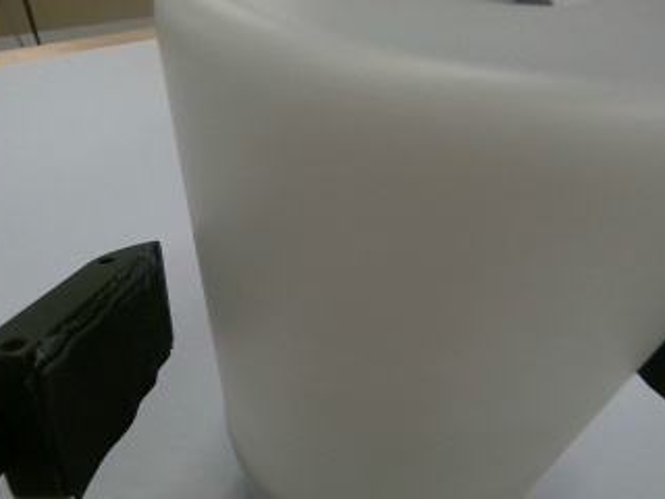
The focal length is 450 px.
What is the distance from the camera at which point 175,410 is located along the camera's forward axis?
0.141 meters

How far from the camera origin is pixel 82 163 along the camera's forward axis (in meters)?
0.236

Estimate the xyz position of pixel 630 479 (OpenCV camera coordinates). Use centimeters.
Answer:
(8.9, 6.9, 13.1)

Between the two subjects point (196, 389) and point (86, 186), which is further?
point (86, 186)

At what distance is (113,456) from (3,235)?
11.9 cm

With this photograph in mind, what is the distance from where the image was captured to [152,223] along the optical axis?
0.205 m

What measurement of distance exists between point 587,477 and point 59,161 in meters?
0.267

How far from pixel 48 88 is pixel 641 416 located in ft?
1.180

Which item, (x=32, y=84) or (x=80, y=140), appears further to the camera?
(x=32, y=84)

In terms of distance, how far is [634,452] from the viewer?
0.137 m

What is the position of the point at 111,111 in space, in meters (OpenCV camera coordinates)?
(-0.135, -0.085, 0.278)

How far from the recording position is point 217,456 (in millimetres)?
131

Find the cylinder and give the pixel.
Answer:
(474,258)

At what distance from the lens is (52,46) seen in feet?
1.301

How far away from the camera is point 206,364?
153 millimetres

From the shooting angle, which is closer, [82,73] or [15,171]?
[15,171]

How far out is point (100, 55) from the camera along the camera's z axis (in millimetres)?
341

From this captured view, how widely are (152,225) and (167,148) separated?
0.217 feet
